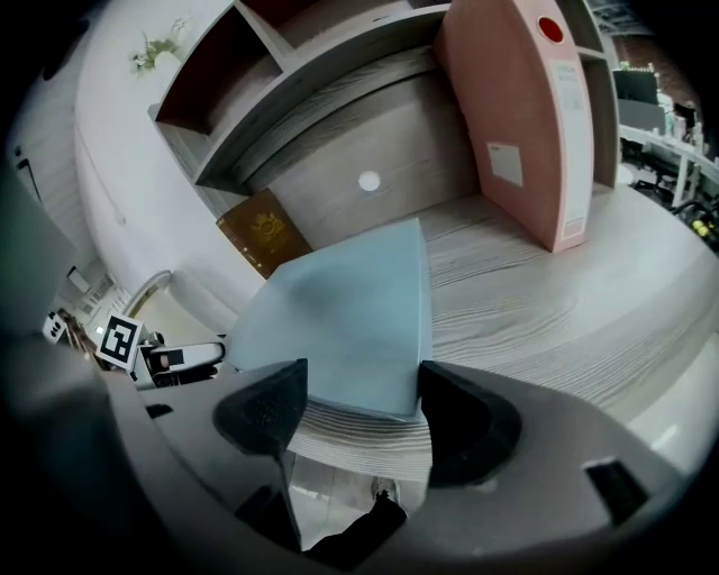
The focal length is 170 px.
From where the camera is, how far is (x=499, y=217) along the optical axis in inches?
9.38

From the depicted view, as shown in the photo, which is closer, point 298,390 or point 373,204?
point 298,390

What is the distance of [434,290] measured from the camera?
208 mm

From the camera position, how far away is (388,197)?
1.245 feet

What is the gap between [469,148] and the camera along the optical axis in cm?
27.2

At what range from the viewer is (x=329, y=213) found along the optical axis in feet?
1.393

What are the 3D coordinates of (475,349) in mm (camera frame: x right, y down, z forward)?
(104, 63, 135)

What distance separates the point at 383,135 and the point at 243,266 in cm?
68.8

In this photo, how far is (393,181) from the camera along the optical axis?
1.156 ft

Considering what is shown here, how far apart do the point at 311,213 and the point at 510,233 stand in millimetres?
438

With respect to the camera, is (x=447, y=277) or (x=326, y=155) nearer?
(x=447, y=277)

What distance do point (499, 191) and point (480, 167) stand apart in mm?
79

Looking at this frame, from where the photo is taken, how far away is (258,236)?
13.74 inches

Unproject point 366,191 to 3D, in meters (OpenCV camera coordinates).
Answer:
(0.007, -0.215, 0.376)

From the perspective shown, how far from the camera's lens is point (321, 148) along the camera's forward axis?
0.314m

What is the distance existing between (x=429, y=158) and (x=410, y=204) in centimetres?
11.5
